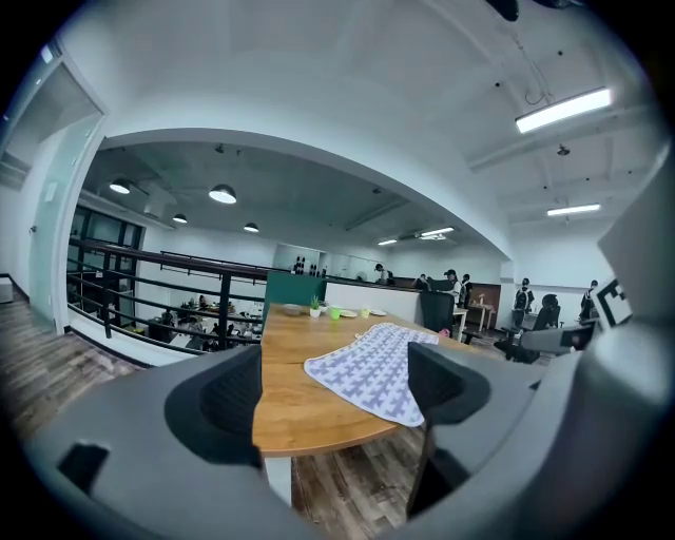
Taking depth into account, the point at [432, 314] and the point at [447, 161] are 2.44 metres apart.
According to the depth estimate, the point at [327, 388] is 0.34 metres from the camera.
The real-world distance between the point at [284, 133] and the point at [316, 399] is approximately 1.82 metres.
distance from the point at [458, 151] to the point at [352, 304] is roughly 3.32 metres
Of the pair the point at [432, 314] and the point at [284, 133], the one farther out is the point at [432, 314].
